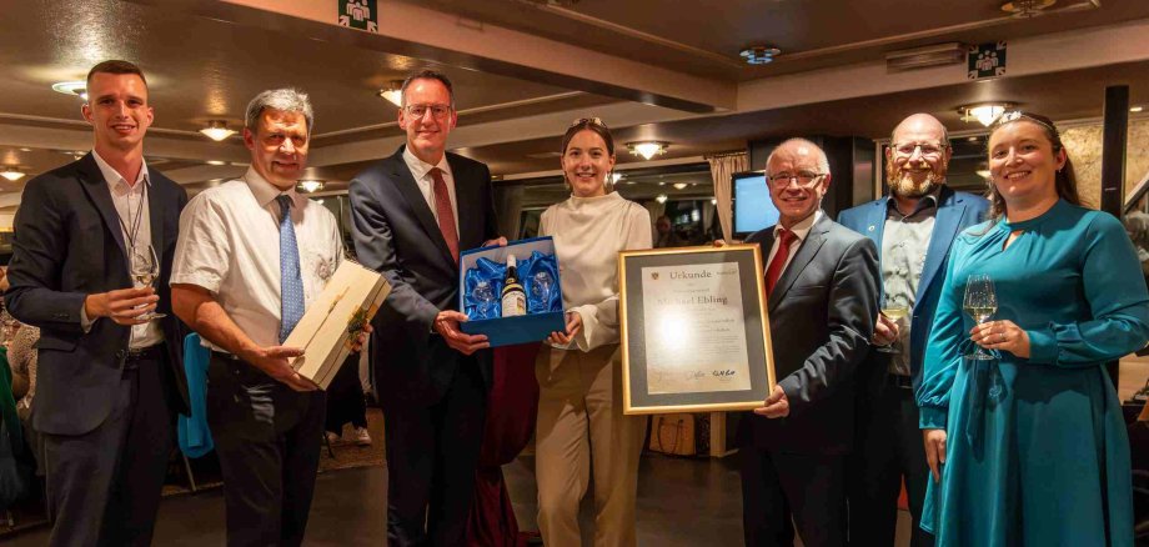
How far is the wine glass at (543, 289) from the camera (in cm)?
268.4
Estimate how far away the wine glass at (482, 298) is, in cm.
265.8
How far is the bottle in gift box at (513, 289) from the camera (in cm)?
260.9
